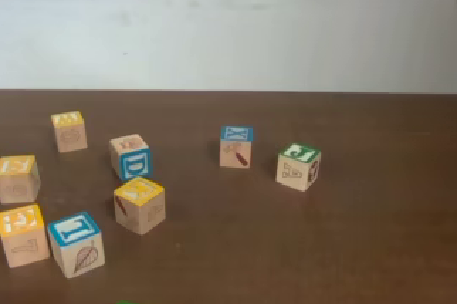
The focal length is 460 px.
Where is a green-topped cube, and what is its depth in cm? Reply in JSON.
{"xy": [300, 158], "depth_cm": 42.1}
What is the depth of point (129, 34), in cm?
58.9
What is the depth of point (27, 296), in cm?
31.4
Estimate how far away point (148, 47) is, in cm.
59.8
